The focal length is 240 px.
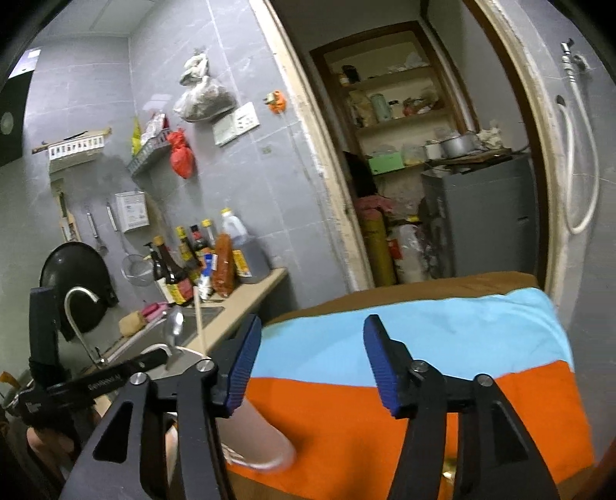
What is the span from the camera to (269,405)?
26.2 cm

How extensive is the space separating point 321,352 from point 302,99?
637 millimetres

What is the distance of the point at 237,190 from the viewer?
0.739 m

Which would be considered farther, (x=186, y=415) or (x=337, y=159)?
(x=337, y=159)

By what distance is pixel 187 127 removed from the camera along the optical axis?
0.699 metres

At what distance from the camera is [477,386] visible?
60 millimetres

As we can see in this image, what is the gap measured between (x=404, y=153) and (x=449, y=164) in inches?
26.37

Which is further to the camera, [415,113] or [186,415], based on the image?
[415,113]

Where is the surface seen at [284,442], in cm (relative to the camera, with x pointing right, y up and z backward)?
(-2.6, -19.0, -19.1)

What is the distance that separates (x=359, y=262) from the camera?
28.10 inches

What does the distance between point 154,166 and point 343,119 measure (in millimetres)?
1381

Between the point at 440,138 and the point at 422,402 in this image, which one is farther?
the point at 440,138

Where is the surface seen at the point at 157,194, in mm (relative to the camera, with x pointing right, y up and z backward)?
(-688, 297, -883)

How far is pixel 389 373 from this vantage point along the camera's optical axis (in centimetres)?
7.5

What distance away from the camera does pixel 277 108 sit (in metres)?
0.568

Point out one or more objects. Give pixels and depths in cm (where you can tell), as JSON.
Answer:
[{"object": "pale blurred handle", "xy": [254, 435], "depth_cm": 15.9}, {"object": "holder", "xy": [181, 352], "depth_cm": 22.9}, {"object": "doorway", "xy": [443, 173]}, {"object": "cloth", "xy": [443, 339], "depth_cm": 26.5}]

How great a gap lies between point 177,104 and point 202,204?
397mm

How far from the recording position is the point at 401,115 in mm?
1497
